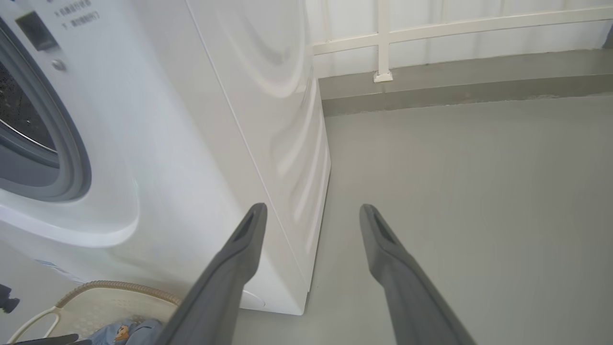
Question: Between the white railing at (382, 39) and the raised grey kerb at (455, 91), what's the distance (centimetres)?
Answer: 33 cm.

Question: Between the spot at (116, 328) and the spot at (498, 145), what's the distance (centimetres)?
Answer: 99 cm.

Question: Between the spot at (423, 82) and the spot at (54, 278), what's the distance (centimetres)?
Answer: 132 cm.

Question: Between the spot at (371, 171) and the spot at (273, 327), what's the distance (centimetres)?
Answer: 48 cm.

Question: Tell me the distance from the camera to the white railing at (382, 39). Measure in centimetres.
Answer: 87 cm.

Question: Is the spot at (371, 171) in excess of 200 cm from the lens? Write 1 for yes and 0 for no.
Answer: 0

